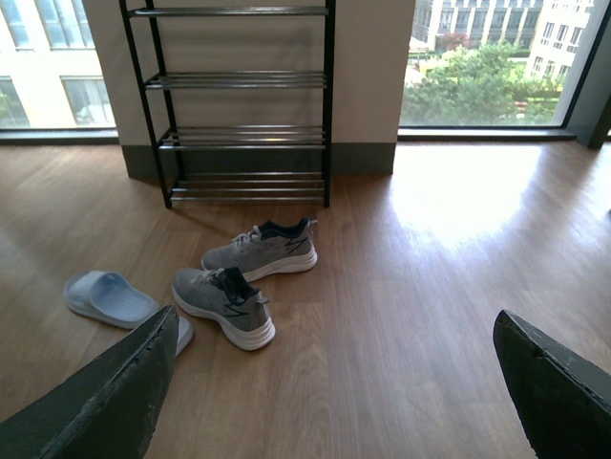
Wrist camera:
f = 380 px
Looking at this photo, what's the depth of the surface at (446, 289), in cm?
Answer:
roughly 85.0 cm
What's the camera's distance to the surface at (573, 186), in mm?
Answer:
roughly 1303 mm
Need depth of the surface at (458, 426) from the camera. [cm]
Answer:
roughly 59.3 cm
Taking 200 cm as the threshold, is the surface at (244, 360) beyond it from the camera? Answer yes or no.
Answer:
no
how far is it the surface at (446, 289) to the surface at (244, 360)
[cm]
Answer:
roughly 46.7 cm
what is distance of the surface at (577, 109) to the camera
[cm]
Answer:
roughly 159.1 cm
